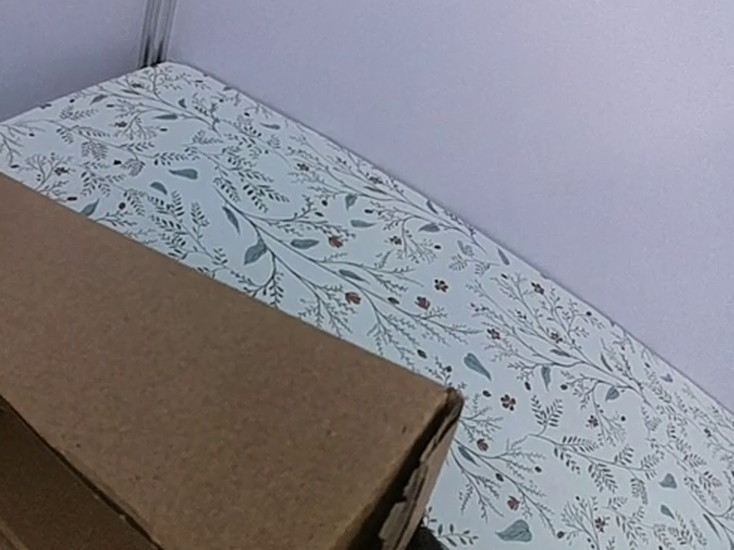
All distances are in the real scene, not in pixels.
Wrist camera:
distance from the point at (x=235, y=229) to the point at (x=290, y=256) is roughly 5.9 centimeters
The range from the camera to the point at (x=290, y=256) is 47.4 centimeters.
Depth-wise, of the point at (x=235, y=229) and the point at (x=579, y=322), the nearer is the point at (x=235, y=229).
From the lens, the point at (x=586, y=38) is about 47.1 centimeters away.
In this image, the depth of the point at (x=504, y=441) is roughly 41.0 centimeters.
